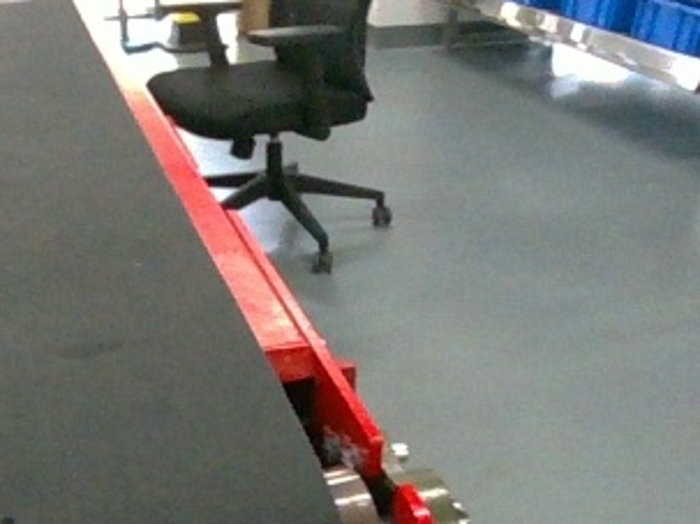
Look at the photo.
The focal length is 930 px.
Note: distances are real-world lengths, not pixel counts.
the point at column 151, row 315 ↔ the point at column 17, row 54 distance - 74.0 centimeters
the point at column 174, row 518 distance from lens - 42.3 centimeters
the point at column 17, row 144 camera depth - 89.9 centimeters
